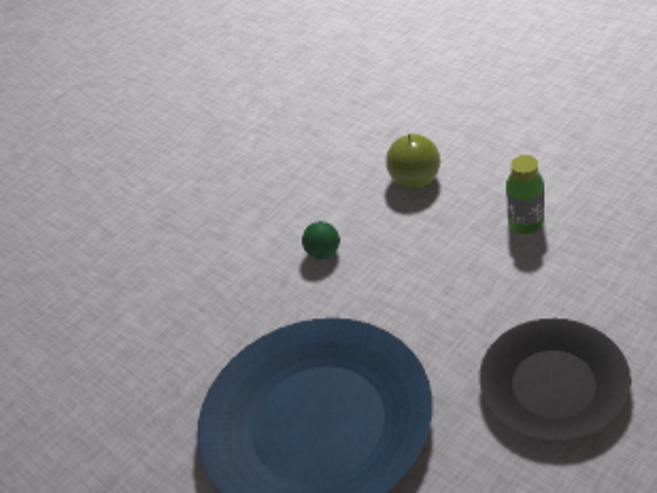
- estimated depth of the plate seen at column 556, row 379: 800 mm
- the point at column 345, row 491 to the bottle seen at column 526, row 196 straight line: 386 mm
- depth at the point at column 345, row 491: 751 mm
- farther from lens, the point at column 283, row 421 or the point at column 277, row 219: The point at column 277, row 219
- Euclidean the point at column 500, row 143–the plate seen at column 556, row 379: 383 mm
- the bottle seen at column 526, row 196 depth estimate: 911 mm
- depth to the point at column 556, row 351: 823 mm
- nearer item, the point at column 30, row 156 vs the point at column 500, row 143: The point at column 500, row 143
